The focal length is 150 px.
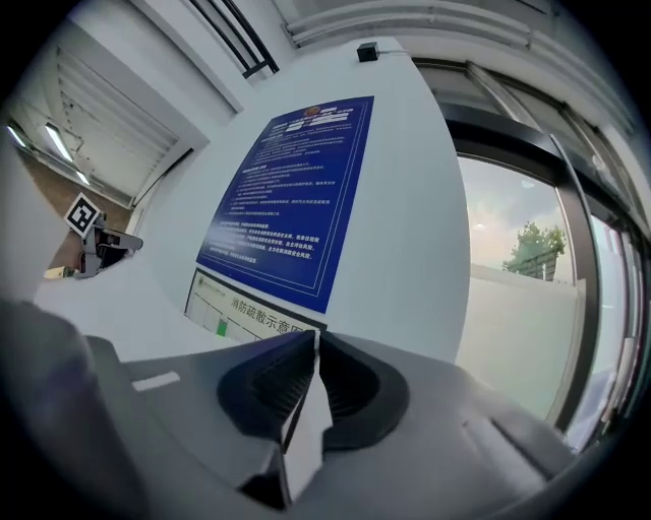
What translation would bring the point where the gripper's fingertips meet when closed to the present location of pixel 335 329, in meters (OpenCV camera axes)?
(0.019, 0.024, 0.047)

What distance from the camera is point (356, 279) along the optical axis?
0.161 meters

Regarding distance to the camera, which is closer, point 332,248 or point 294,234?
point 332,248

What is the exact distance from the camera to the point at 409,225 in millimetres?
158

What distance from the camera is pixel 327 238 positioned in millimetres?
184

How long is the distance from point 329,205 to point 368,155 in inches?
4.03

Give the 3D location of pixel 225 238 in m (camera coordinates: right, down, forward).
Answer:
(-0.182, -0.035, 0.255)

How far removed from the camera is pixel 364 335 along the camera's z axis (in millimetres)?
143

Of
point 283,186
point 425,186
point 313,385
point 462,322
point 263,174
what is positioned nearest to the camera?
point 462,322

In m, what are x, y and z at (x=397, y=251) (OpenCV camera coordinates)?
(0.078, -0.006, 0.155)

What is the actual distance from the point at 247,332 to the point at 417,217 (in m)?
0.261

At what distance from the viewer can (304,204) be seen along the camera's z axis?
210 mm

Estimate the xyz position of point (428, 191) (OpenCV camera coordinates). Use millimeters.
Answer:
(129, -81, 160)

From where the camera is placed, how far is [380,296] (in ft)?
0.488

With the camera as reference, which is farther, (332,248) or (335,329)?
(332,248)

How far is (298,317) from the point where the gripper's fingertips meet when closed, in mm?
69

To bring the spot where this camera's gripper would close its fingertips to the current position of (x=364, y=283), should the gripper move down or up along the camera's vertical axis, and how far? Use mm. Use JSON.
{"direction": "up", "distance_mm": 25}

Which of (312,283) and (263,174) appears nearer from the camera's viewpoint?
(312,283)

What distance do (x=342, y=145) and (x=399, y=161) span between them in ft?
0.325

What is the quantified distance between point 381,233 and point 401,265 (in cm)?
4.2

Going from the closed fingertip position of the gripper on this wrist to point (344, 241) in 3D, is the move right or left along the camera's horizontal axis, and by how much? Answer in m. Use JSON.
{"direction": "right", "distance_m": 0.031}

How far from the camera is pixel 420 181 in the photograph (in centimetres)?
16.6

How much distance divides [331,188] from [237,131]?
61.6 centimetres

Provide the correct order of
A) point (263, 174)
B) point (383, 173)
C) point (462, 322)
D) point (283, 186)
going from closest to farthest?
point (462, 322)
point (383, 173)
point (283, 186)
point (263, 174)

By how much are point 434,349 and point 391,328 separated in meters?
0.050

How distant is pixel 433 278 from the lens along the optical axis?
0.447 feet

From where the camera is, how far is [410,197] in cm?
16.5
